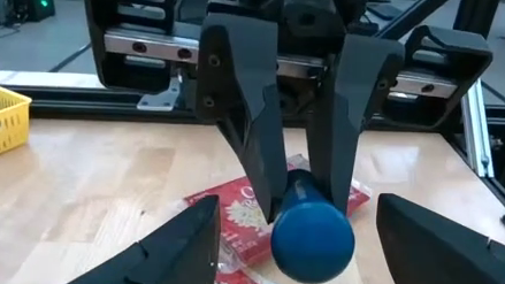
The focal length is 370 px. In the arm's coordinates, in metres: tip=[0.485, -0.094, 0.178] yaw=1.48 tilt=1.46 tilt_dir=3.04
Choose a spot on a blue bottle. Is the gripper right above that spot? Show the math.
Blue bottle: at (312, 237)
Going straight down, the gripper lands at: (297, 207)
Gap right in the picture ≈ 0.001 m
Gap up in the picture ≈ -0.023 m
Picture right, in the arm's axes = (cos(yaw), sin(yaw)) = (cos(1.48), sin(1.48)) = (0.091, 0.996)
Picture up, in the arm's axes = (-sin(yaw), cos(yaw)) = (-0.996, 0.091)
Move = gap right · picture right + gap up · picture up = 0.001 · (0.091, 0.996) + (-0.023) · (-0.996, 0.091) = (0.023, -0.001) m
New position = tip + move = (0.485, -0.094) + (0.023, -0.001) = (0.508, -0.095) m
Distance to move = √(0.023² + (-0.001)²) = 0.023 m
Lined up (within 0.02 m)? 0.023 ≥ 0.02, so no
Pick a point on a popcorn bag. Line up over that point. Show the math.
Popcorn bag: at (245, 229)
Going straight down, the gripper lands at: (297, 207)
Gap right in the picture ≈ -0.016 m
Gap up in the picture ≈ 0.171 m, after correcting for the viewing angle (in raw pixels, the point is below the landing spot)
Picture right, in the arm's axes = (cos(yaw), sin(yaw)) = (cos(1.48), sin(1.48)) = (0.091, 0.996)
Picture up, in the arm's axes = (-sin(yaw), cos(yaw)) = (-0.996, 0.091)
Move = gap right · picture right + gap up · picture up = -0.016 · (0.091, 0.996) + 0.171 · (-0.996, 0.091) = (-0.172, 0.000) m
New position = tip + move = (0.485, -0.094) + (-0.172, 0.000) = (0.313, -0.094) m
Distance to move = √((-0.172)² + 0.000²) = 0.172 m
Lined up to begin with (within 0.02 m)? 0.172 ≥ 0.02, so no
